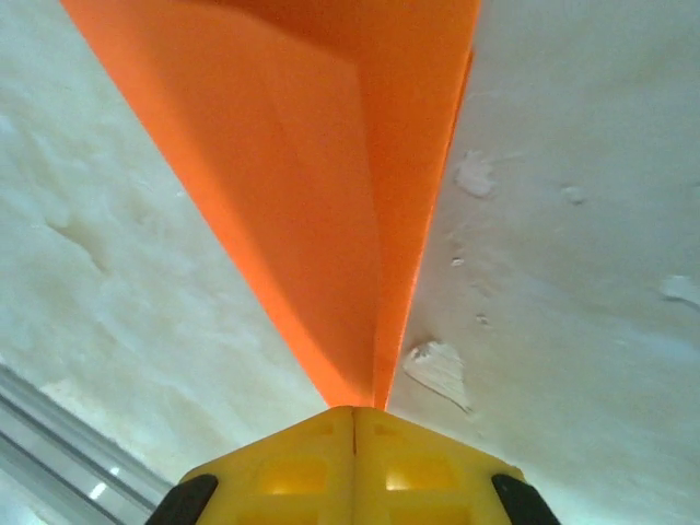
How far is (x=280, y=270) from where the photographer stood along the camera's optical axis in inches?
3.94

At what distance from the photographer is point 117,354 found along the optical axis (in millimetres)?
143

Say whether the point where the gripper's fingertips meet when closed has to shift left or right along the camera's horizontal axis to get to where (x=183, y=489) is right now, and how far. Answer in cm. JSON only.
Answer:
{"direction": "left", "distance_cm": 2.4}

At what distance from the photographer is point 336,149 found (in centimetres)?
8.4

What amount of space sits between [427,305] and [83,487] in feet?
0.635

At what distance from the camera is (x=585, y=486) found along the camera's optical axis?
8.9cm

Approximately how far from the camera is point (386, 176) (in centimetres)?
8.2

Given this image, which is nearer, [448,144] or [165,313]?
[448,144]

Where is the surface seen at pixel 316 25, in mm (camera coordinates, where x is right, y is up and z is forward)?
(-6, 44, 77)

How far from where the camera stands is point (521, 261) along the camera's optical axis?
0.257 feet

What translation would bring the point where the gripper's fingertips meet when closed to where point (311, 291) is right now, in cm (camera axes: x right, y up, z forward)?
(-1.0, 3.0, 0.5)

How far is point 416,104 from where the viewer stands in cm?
7.5

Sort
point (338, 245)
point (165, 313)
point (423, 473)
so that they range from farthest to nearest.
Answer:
point (165, 313)
point (338, 245)
point (423, 473)

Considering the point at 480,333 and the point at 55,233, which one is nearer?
the point at 480,333

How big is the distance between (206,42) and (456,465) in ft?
0.303

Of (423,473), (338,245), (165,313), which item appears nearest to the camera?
(423,473)

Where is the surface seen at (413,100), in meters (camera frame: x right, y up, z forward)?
(0.011, 0.029, 0.075)

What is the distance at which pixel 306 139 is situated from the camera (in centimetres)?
8.6

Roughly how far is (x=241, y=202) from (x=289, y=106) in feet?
0.082

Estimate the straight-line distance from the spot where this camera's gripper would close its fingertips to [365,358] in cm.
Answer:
1.6

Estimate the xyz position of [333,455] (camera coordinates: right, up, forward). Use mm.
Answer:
(-3, -30, 69)

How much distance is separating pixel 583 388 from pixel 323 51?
0.263 feet

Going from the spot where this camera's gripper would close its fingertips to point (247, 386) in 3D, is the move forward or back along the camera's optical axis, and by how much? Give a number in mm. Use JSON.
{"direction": "forward", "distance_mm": 28}

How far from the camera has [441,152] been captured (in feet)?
0.250

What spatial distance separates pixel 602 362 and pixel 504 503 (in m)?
0.037

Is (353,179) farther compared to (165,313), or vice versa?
(165,313)
